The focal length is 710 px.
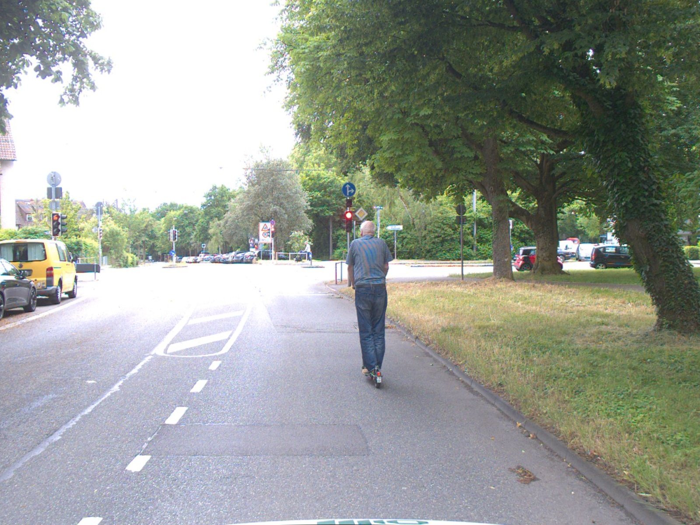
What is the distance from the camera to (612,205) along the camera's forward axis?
10295 millimetres

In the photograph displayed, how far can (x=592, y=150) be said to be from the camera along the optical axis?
33.3ft

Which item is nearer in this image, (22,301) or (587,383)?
(587,383)

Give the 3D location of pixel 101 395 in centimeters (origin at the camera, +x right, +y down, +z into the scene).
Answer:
(-269, 137, 760)

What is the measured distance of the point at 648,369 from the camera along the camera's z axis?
759 centimetres

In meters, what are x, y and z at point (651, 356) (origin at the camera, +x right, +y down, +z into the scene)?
(3.50, 1.04, 8.27)

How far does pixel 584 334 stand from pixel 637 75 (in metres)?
3.93

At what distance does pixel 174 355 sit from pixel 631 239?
22.3ft

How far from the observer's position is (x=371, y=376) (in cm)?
839

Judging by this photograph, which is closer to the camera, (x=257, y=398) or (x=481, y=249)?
(x=257, y=398)

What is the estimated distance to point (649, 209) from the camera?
9710 millimetres

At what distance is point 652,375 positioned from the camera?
729 centimetres

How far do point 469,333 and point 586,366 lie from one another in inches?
143

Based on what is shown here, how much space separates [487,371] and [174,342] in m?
6.07

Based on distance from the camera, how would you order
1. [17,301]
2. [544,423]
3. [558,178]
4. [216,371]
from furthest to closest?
[558,178] → [17,301] → [216,371] → [544,423]

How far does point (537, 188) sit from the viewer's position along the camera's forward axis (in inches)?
1215

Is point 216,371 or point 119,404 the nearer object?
point 119,404

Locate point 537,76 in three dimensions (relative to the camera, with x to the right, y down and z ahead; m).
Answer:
(2.44, -2.31, 9.25)

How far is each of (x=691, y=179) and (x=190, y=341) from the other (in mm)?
8425

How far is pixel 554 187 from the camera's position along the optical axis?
1213 inches

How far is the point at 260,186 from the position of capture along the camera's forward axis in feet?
226

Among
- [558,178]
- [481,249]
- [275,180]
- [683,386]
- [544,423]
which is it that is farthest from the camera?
[275,180]

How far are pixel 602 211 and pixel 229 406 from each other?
6152 mm
